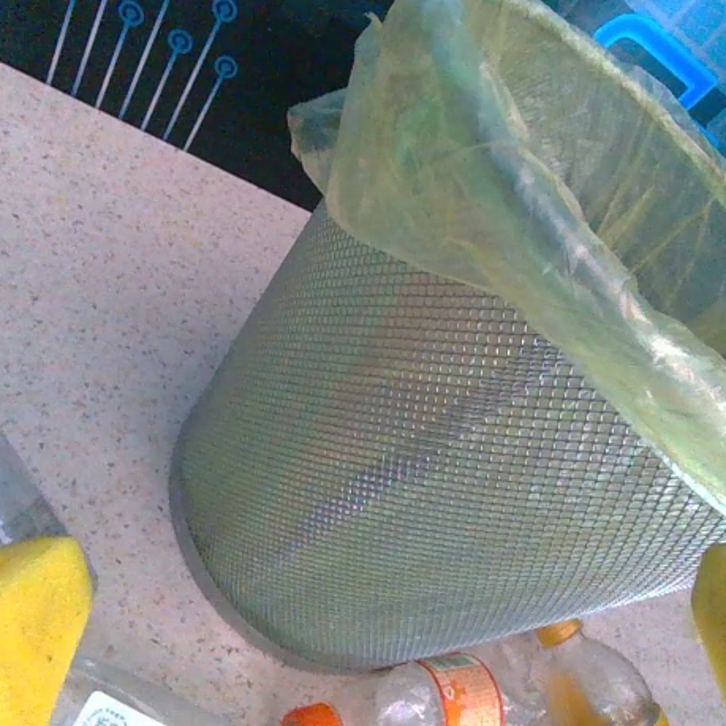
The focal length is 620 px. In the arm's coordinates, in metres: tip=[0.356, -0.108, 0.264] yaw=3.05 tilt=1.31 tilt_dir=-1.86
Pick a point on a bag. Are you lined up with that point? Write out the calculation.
Bag: at (587, 269)
Spot straight below the gripper: below the picture
Gap right in the picture: about 0.035 m
Gap up in the picture: about 0.069 m
Picture right, in the arm's axes = (cos(yaw), sin(yaw)) = (cos(3.05), sin(3.05)) = (-0.996, 0.091)
Picture up, in the arm's axes = (-sin(yaw), cos(yaw)) = (-0.091, -0.996)
Move = gap right * picture right + gap up * picture up = 0.035 * (-0.996, 0.091) + 0.069 * (-0.091, -0.996) = (-0.041, -0.066) m
New position = tip + move = (0.356, -0.108) + (-0.041, -0.066) = (0.315, -0.174) m
Distance to move = sqrt((-0.041)^2 + (-0.066)^2) = 0.078 m
Lined up (within 0.02 m)? 0.078 >= 0.02, so no
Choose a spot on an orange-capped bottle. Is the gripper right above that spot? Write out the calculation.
Orange-capped bottle: at (492, 696)
Spot straight below the gripper: below the picture
Gap right in the picture: about 0.204 m
Gap up in the picture: about 0.054 m
Picture right, in the arm's axes = (cos(yaw), sin(yaw)) = (cos(3.05), sin(3.05)) = (-0.996, 0.091)
Picture up, in the arm's axes = (-sin(yaw), cos(yaw)) = (-0.091, -0.996)
Move = gap right * picture right + gap up * picture up = 0.204 * (-0.996, 0.091) + 0.054 * (-0.091, -0.996) = (-0.208, -0.035) m
New position = tip + move = (0.356, -0.108) + (-0.208, -0.035) = (0.148, -0.143) m
Distance to move = sqrt((-0.208)^2 + (-0.035)^2) = 0.211 m
Lined up (within 0.02 m)? 0.211 >= 0.02, so no
